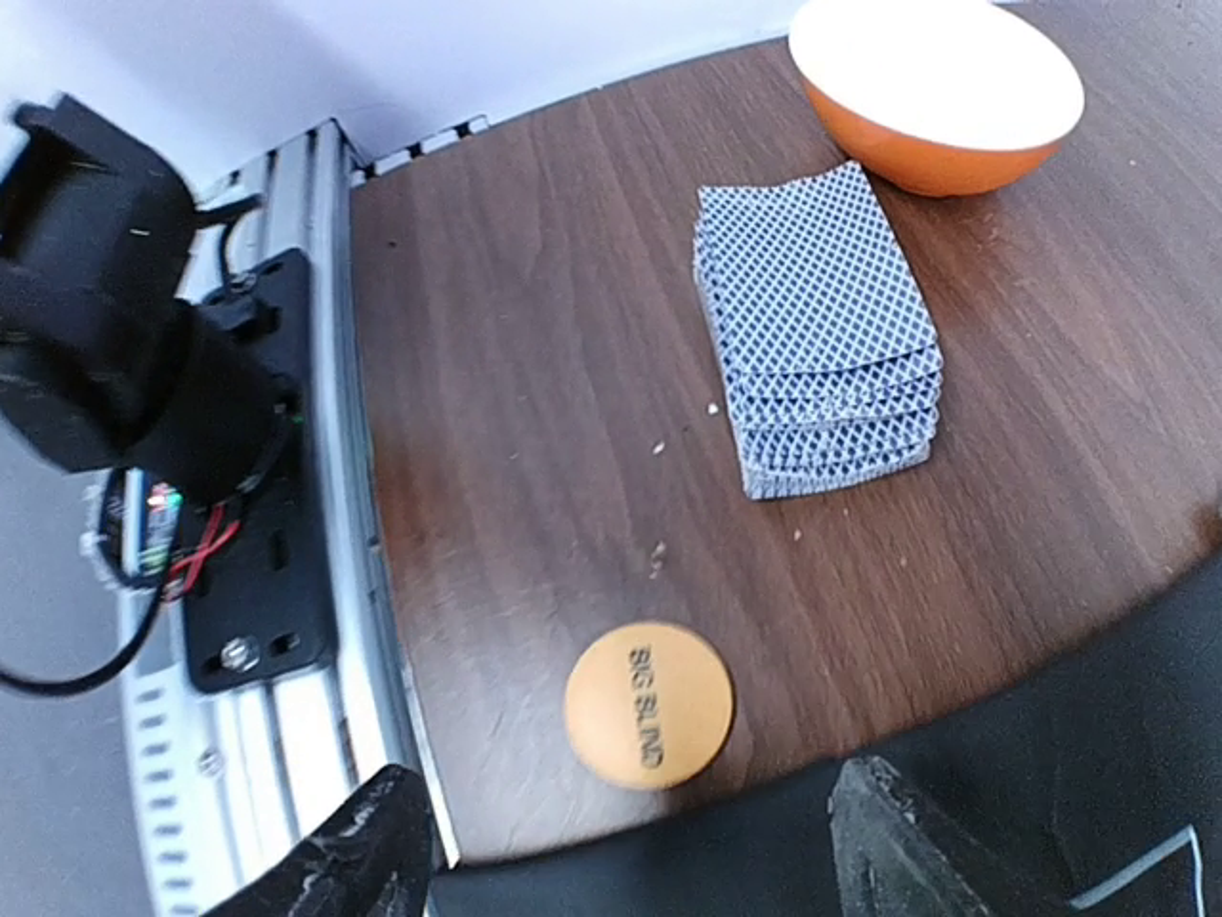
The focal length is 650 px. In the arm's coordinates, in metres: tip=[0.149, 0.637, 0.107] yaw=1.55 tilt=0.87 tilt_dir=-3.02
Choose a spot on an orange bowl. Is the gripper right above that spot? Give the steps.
Orange bowl: pixel (948, 96)
Spot straight below the gripper: (679, 777)
Error right in the picture ≈ 0.142 m
Error up in the picture ≈ 0.256 m
Picture right, in the arm's axes = (cos(yaw), sin(yaw)) = (cos(1.55), sin(1.55)) = (0.021, 1.000)
Picture up, in the arm's axes = (-sin(yaw), cos(yaw)) = (-1.000, 0.021)
Move = error right × picture right + error up × picture up = 0.142 × (0.021, 1.000) + 0.256 × (-1.000, 0.021) = (-0.253, 0.147) m
New position = tip + move = (0.149, 0.637) + (-0.253, 0.147) = (-0.104, 0.784) m
Distance to move = √((-0.253)² + 0.147²) = 0.293 m
Lined up (within 0.02 m)? 0.293 ≥ 0.02, so no
